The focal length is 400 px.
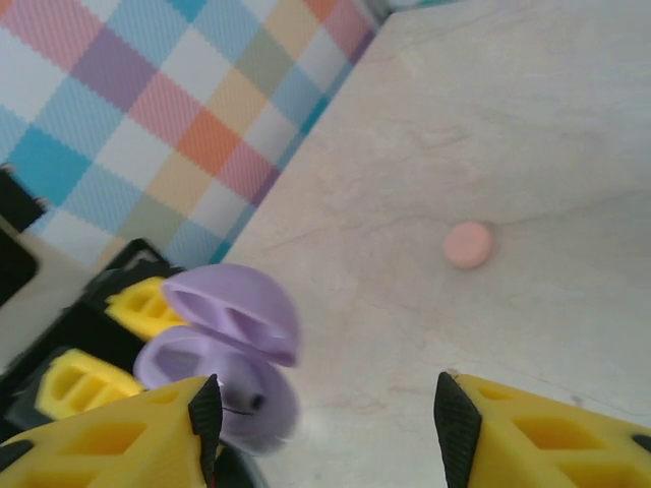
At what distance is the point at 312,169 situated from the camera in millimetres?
668

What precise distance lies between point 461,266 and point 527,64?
275 millimetres

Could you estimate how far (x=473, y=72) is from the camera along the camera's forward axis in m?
0.533

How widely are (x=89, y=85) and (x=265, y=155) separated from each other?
1.006 ft

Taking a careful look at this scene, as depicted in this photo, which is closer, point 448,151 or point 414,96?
point 448,151

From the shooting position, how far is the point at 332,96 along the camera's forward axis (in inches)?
31.83

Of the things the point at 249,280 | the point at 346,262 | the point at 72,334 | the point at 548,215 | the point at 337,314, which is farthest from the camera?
the point at 346,262

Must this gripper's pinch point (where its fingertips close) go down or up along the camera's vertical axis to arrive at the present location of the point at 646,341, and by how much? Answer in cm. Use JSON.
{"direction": "down", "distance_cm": 3.4}

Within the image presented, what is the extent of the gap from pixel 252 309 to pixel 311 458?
379 mm

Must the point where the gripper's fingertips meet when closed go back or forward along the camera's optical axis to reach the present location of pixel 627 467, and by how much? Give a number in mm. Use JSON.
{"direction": "back", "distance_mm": 38}

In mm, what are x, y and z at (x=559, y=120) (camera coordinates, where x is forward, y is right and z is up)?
(417, 252, 132)

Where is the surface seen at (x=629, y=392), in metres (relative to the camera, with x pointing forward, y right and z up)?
(0.280, 0.218, -0.104)

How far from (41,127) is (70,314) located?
21.02 inches

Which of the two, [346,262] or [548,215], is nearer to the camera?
[548,215]

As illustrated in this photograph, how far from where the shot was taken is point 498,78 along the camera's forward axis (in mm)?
498

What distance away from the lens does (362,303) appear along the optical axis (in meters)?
0.470

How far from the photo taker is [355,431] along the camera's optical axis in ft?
1.308

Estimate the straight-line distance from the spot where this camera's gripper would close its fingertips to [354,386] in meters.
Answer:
0.352

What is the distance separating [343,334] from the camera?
467 millimetres

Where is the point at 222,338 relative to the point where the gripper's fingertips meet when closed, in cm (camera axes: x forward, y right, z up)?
(1.7, -2.9, 0.9)

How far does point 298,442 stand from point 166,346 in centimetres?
37.2

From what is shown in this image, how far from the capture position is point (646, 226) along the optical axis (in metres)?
0.321

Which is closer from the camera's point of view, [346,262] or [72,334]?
[72,334]

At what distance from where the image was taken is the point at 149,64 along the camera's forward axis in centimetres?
60.6

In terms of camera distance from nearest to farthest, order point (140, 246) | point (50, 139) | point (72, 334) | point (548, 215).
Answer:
point (72, 334) → point (140, 246) → point (548, 215) → point (50, 139)

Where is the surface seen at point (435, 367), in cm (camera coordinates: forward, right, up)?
(37.7, 10.9, -11.6)

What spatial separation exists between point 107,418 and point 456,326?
1.179 feet
